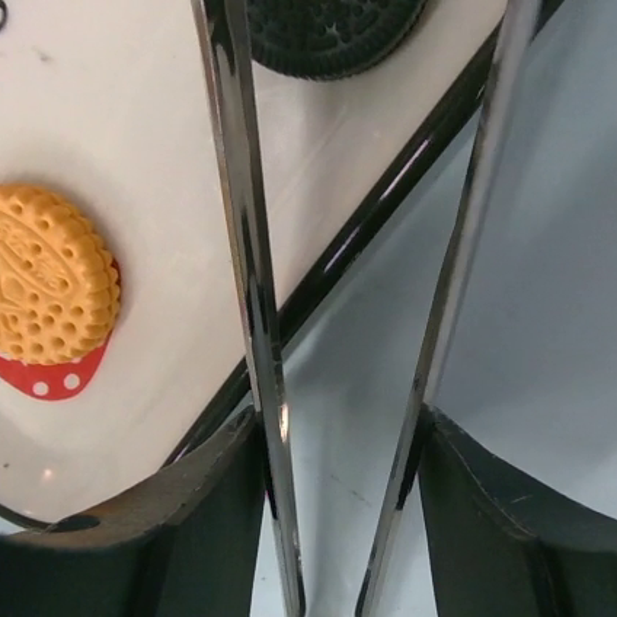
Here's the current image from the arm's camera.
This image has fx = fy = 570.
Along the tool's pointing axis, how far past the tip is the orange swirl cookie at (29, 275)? 25 millimetres
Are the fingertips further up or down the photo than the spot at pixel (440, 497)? up
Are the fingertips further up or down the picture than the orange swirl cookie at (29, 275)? down
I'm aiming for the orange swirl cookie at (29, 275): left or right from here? left
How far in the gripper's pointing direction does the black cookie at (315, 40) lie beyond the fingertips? 38 millimetres
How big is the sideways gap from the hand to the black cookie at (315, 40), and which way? left by 5 millimetres
